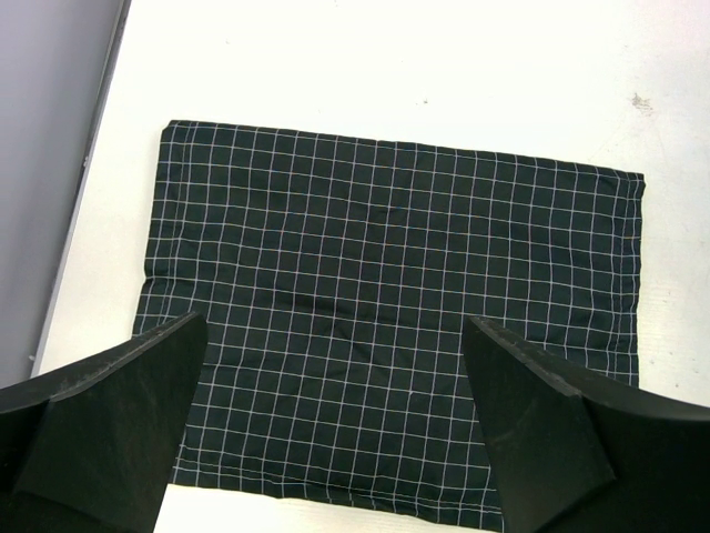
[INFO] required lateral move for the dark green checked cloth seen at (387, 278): Right.
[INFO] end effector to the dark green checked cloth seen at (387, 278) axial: 5 inches.
